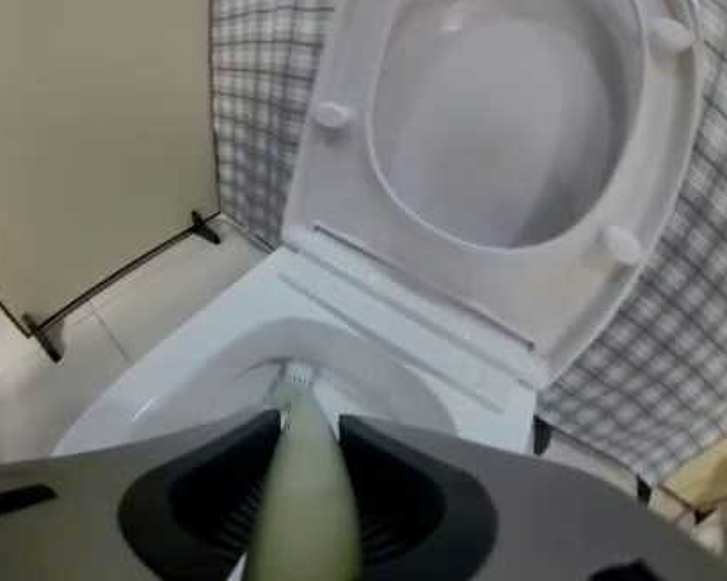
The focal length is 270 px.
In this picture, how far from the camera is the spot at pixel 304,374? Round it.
37 cm

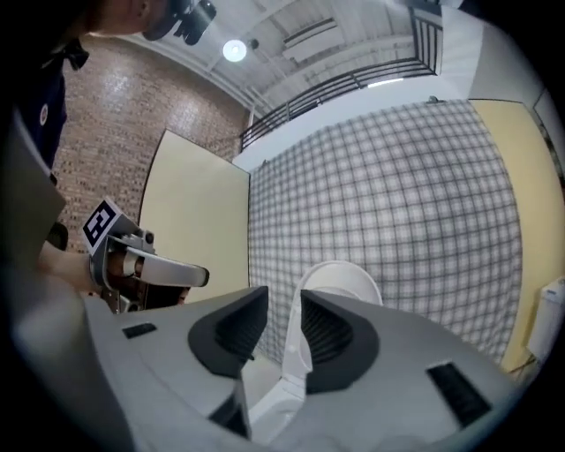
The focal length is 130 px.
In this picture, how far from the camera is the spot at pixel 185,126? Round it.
193 cm

